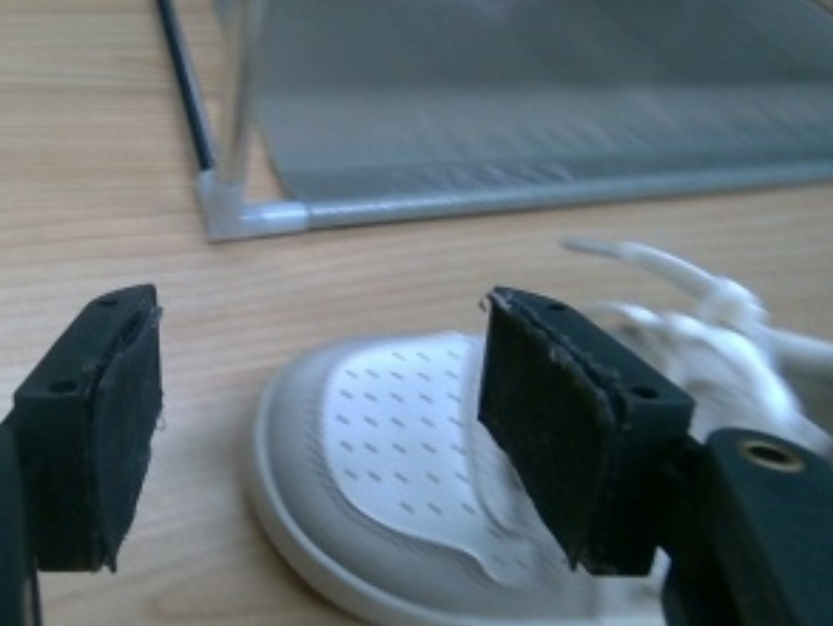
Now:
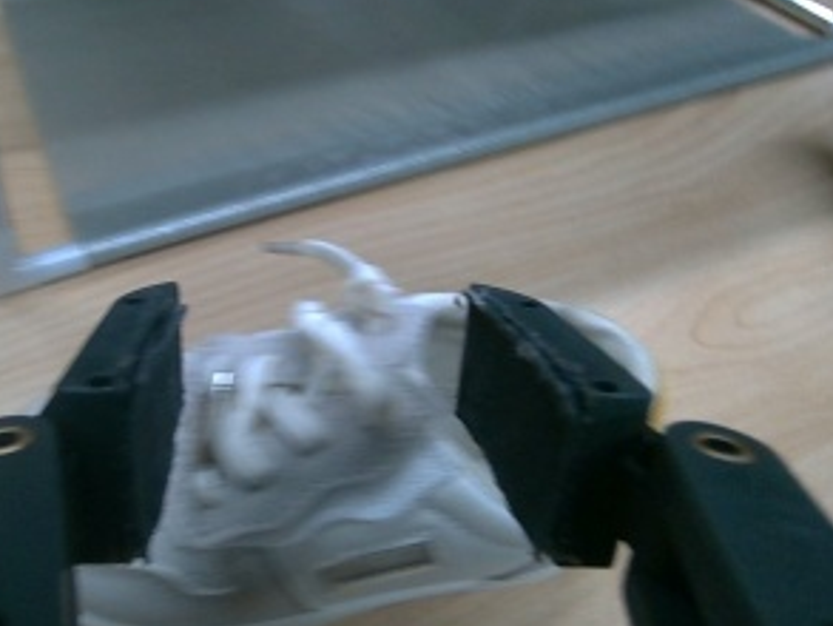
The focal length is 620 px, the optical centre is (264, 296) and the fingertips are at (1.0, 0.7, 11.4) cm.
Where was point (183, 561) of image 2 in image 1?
[491, 546]
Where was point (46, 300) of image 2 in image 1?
[260, 254]
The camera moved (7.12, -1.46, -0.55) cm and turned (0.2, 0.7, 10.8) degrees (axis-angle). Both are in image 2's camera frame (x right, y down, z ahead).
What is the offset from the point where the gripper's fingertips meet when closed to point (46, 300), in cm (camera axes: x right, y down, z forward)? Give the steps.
Match in image 1: (260, 254)
Lens distortion: small
Corrected for the turn = (260, 254) rotated by (-0.2, -0.7, -10.8) degrees = (245, 258)
Parallax in x = 245 - 46 = 199 px
Pixels from centre = 245 - 264 = -19 px
Depth = (focal length * move right - pixels from centre * move ahead) / parallax = (620 * 7.12 - (-19) * (-0.55)) / 199 = (4414.4 - 10.45) / 199 = 4403.95 / 199 = 22.1 cm
Right of the camera = (x - centre x) * depth / focal length = (46 - 264) * 22.1 / 620 = -7.8 cm
Down from the camera = (y - centre y) * depth / focal length = (300 - 296) * 22.1 / 620 = 0.1 cm
From the fingertips = (right, down, depth) - fingertips = (-7.8, 0.1, 22.1) - (1.0, 0.7, 11.4) = (-8.8, -0.6, 10.7) cm
Is that point where the fingertips would close? no
